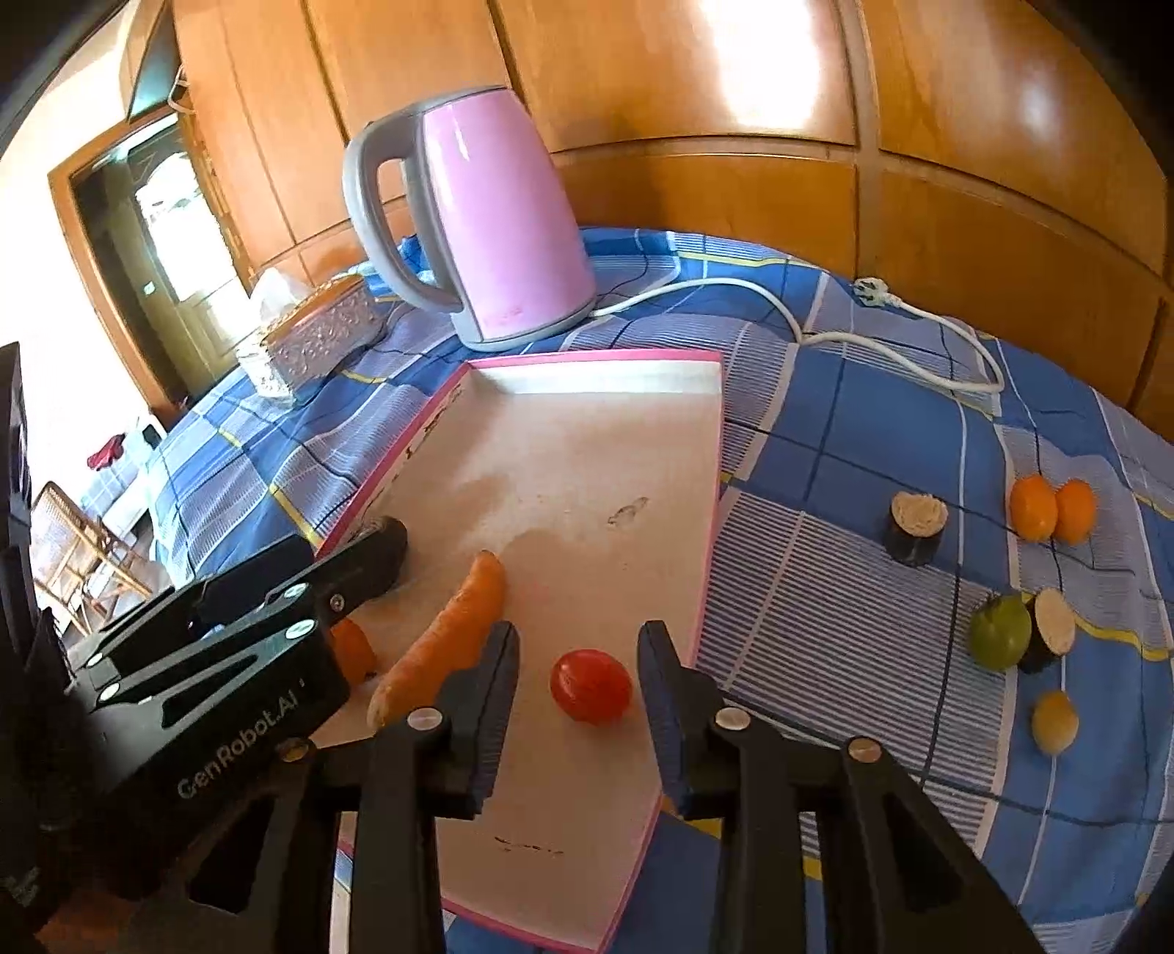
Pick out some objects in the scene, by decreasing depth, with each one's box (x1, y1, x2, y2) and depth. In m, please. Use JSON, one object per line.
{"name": "tissue box", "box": [236, 274, 384, 401], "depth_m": 0.456}
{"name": "pink electric kettle", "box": [343, 87, 596, 351], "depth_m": 0.309}
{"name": "white tray", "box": [323, 350, 722, 952], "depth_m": 0.245}
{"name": "orange carrot", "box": [368, 550, 506, 731], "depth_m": 0.169}
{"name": "black cylindrical food piece", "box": [883, 491, 948, 567], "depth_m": 0.165}
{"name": "red cherry tomato", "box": [550, 649, 632, 725], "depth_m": 0.138}

